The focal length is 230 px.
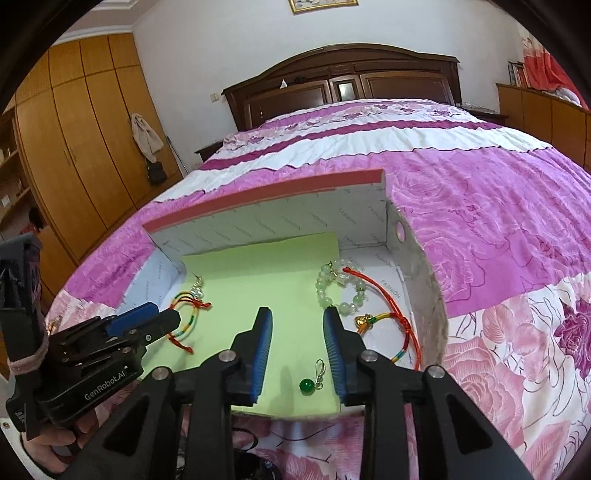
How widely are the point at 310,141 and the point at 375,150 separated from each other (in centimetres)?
27.7

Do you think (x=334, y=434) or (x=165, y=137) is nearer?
(x=334, y=434)

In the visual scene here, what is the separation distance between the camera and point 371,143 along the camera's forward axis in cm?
51.3

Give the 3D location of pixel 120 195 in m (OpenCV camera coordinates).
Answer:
(-1.555, -0.543, 1.503)

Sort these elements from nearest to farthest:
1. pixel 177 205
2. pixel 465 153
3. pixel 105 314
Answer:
pixel 105 314 < pixel 465 153 < pixel 177 205

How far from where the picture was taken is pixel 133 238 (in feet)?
1.519

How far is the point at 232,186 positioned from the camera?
1.498 ft

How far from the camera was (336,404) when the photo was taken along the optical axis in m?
0.120

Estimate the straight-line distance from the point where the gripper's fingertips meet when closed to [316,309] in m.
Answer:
0.055

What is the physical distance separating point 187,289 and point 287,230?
0.462 feet

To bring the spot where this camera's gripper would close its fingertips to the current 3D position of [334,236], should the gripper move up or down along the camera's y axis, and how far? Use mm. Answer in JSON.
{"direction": "up", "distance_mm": 57}

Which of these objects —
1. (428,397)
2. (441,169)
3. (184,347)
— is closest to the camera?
(428,397)

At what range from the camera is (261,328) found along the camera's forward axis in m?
0.098

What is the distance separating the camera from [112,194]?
1420 mm

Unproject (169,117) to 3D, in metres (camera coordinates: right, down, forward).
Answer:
(-1.344, -1.477, 1.787)

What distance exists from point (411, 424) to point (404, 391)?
2.46 inches

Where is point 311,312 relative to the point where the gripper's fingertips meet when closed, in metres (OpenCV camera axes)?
(0.011, 0.009, 0.052)

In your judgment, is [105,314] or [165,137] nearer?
[105,314]

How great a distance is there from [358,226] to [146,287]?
248mm

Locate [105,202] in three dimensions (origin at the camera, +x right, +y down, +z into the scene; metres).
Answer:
(-1.606, -0.456, 1.364)

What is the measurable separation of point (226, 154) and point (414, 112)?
100.8 cm

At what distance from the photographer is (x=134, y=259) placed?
1.167ft

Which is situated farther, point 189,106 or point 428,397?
point 189,106

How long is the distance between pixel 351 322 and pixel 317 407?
0.222 ft

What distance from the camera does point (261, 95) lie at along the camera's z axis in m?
1.534

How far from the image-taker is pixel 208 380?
0.062 meters

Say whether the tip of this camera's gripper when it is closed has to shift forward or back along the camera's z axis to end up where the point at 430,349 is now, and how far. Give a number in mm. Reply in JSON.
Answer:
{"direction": "back", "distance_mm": 26}
